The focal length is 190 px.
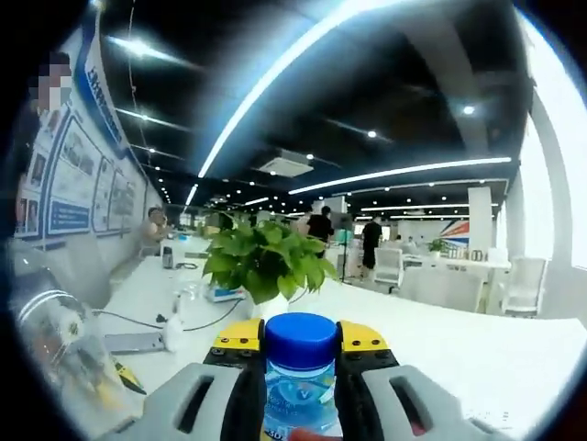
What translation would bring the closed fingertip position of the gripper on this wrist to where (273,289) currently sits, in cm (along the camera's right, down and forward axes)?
(-8.0, 10.0, 33.1)

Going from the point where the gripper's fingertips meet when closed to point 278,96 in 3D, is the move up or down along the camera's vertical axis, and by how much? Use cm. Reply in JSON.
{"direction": "up", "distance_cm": 187.0}

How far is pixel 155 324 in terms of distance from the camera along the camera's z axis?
0.370m

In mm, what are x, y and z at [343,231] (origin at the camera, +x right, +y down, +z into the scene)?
(828, 90, 3804)

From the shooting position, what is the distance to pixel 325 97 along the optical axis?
225.6 cm

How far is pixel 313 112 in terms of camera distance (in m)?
2.588

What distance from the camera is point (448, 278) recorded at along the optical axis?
0.724m

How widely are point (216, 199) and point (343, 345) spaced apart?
5522mm

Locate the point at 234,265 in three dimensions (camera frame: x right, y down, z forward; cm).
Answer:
(-16.4, 9.4, 44.9)

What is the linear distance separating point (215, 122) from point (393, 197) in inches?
183.39

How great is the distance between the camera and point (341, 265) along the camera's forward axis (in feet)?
13.136

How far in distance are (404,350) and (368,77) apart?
8.639 feet

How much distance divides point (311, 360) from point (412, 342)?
53.3 cm

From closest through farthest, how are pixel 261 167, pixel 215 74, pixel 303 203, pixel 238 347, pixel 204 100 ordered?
pixel 238 347, pixel 215 74, pixel 204 100, pixel 261 167, pixel 303 203

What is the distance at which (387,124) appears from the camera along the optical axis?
8.424ft

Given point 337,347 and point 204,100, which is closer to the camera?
point 337,347

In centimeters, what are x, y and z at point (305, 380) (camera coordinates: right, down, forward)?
(0.2, 8.0, 7.8)

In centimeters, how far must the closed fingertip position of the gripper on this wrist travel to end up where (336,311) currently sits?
63.7

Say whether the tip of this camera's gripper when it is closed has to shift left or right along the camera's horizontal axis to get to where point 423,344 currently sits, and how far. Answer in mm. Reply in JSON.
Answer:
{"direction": "right", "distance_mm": 331}

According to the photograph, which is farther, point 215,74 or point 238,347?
point 215,74

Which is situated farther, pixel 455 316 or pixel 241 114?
pixel 241 114

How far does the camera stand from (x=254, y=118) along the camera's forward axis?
9.010 feet

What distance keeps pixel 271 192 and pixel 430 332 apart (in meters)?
5.028

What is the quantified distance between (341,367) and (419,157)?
412.5 centimetres

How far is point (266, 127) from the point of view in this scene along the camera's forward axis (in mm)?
2990

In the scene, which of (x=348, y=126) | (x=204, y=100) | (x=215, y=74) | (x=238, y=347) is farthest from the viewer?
(x=348, y=126)

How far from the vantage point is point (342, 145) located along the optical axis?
3.324m
